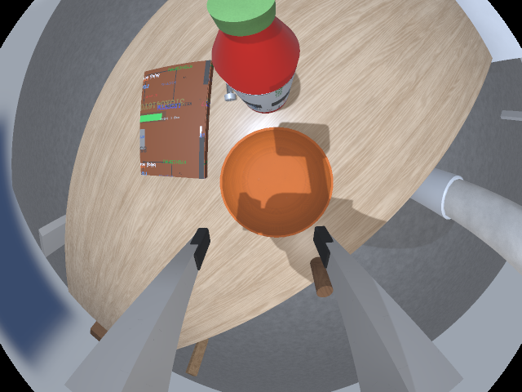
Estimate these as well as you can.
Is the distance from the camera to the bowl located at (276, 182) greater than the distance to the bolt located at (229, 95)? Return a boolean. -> True
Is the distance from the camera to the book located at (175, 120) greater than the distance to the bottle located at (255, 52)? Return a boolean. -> True
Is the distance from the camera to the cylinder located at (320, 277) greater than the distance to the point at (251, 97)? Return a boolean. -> True
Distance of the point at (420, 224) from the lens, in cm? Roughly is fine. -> Estimated at 103cm.
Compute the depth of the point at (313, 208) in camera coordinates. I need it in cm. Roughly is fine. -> Roughly 25cm.
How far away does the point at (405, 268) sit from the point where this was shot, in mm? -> That's 1149mm.
